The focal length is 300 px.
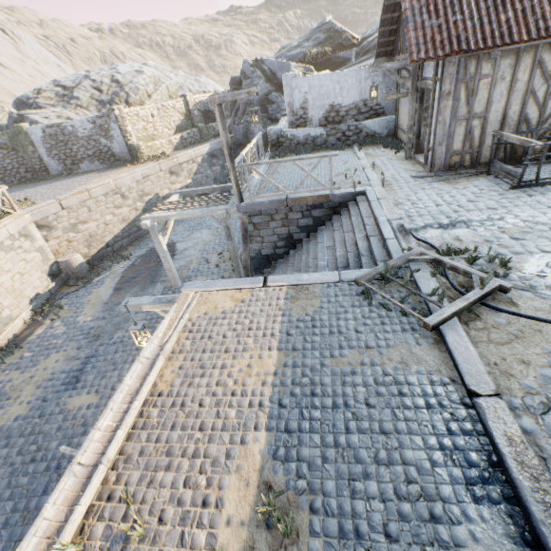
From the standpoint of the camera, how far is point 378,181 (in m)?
9.36

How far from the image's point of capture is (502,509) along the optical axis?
94.6 inches

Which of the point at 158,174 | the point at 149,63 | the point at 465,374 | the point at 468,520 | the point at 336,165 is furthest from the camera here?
the point at 149,63

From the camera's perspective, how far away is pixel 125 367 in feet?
29.9

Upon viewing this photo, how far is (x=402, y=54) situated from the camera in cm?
1076

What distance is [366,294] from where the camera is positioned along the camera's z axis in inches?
189

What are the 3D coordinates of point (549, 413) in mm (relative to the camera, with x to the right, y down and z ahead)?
(2709, 1369, 2939)

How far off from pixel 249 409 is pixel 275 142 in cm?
1434

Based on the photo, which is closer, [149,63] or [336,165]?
[336,165]

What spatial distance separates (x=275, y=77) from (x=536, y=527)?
26.1 meters

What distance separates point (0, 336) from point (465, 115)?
16.6 m

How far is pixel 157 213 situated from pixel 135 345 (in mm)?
4705

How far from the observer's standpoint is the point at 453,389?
11.0 feet

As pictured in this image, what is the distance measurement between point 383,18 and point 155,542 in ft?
48.6

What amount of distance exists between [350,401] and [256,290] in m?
2.77

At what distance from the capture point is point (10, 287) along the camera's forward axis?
11.9 meters

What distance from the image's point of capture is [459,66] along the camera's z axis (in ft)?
25.4

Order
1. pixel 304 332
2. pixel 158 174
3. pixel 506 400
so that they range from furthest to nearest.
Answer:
pixel 158 174
pixel 304 332
pixel 506 400

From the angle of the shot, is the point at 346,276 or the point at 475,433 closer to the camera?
the point at 475,433

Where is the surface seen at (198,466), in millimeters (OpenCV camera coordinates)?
(-797, 1977, 3083)

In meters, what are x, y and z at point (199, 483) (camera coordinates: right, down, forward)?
(-0.74, 2.05, 2.95)

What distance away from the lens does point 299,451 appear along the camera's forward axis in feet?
10.00

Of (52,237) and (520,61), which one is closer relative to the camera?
(520,61)
